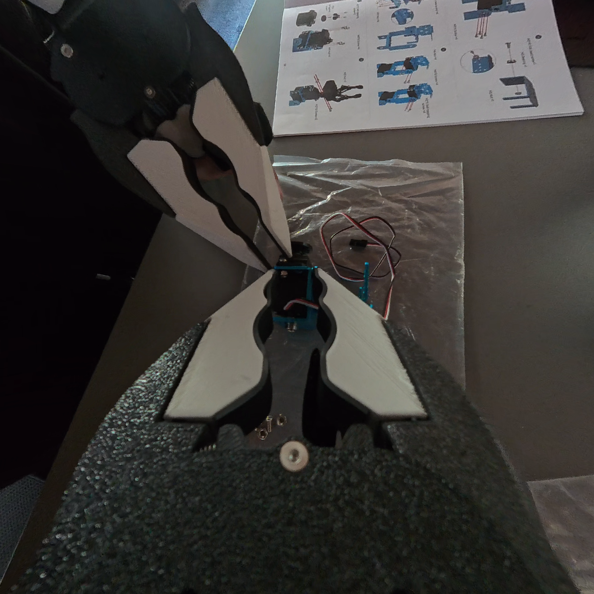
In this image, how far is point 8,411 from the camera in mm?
207

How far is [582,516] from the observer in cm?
14.5

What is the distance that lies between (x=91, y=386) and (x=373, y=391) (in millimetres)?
239

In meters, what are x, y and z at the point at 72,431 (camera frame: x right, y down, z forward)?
(-0.176, 0.105, 0.195)

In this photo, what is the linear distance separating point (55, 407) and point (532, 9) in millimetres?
635

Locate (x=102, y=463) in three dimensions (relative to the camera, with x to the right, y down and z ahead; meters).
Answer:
(-0.042, 0.036, 0.054)

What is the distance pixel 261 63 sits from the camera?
0.30m

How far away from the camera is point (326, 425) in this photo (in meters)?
0.17

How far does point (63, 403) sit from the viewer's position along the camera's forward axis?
25.1cm

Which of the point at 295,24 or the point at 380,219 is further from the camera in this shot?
the point at 295,24

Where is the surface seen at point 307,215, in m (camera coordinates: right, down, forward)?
(0.010, -0.075, 0.229)

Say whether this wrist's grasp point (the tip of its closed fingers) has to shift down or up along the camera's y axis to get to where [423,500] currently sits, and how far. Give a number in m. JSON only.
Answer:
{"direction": "down", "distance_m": 0.052}

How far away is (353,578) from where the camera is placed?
37 millimetres

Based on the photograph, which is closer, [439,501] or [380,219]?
[439,501]

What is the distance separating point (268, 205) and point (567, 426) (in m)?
0.23

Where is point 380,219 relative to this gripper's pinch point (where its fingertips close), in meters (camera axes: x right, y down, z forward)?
(0.072, -0.050, 0.058)

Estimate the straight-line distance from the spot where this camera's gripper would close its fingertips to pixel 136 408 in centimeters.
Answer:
10.6

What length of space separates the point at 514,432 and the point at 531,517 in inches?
1.75

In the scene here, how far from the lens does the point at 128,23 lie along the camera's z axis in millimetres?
123

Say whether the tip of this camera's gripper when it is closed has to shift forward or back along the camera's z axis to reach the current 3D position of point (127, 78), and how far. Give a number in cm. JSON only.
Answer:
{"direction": "back", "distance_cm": 2.4}

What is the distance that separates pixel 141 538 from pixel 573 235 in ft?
0.98

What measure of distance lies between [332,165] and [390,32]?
0.19 m

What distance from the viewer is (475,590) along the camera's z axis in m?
0.04

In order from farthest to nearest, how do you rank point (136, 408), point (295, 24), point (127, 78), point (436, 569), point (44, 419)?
point (295, 24) > point (44, 419) > point (127, 78) > point (136, 408) > point (436, 569)

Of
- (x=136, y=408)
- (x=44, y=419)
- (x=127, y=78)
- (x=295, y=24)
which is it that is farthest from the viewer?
(x=295, y=24)

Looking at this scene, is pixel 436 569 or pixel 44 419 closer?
pixel 436 569

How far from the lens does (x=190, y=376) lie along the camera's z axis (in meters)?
0.07
